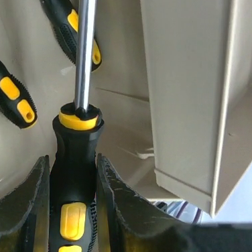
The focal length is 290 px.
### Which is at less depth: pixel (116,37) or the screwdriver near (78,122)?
the screwdriver near (78,122)

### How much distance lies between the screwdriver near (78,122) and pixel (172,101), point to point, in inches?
2.4 in

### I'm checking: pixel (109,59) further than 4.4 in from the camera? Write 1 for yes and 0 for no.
1

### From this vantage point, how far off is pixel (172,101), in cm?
16.2 cm

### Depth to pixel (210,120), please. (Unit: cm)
15.3 cm

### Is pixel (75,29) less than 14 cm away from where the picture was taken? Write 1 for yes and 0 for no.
0

